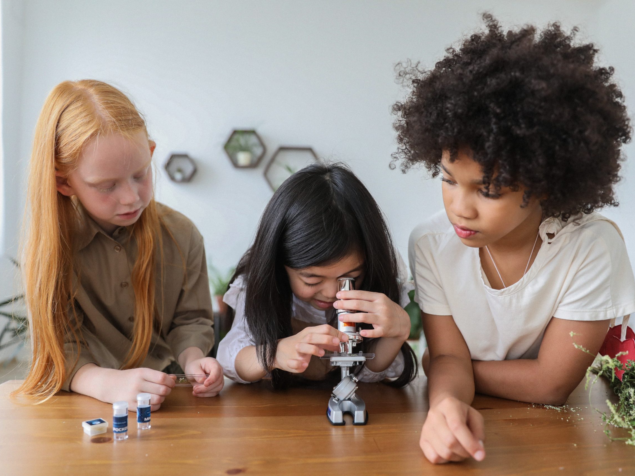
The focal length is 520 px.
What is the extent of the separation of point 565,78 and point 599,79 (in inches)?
4.9

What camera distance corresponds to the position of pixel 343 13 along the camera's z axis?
4274 mm

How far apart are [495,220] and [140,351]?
0.89 m

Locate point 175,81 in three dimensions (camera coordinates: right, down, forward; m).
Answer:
(-1.14, -1.25, 4.18)

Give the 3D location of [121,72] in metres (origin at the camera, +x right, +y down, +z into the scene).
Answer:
(-1.55, -1.31, 4.13)

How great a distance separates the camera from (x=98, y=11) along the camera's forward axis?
4.06m

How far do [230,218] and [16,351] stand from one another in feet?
6.02

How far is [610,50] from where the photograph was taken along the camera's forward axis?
4.01 metres

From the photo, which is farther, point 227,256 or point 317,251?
point 227,256

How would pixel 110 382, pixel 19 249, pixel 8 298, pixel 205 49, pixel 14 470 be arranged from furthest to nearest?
pixel 205 49
pixel 8 298
pixel 19 249
pixel 110 382
pixel 14 470

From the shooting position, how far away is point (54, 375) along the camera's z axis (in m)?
1.13

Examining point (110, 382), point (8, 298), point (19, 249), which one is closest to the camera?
point (110, 382)

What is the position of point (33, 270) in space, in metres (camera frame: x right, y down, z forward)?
(-0.64, 0.07, 1.19)

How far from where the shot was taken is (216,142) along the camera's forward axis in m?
4.23

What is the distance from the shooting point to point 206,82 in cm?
420

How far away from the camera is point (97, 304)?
135cm

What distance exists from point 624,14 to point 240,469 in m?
4.43

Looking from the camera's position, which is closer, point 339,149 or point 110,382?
point 110,382

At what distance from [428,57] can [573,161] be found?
3796mm

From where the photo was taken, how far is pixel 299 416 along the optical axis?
3.18ft

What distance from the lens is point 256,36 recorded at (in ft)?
13.8

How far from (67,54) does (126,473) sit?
4.09 meters

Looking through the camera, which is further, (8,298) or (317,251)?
(8,298)
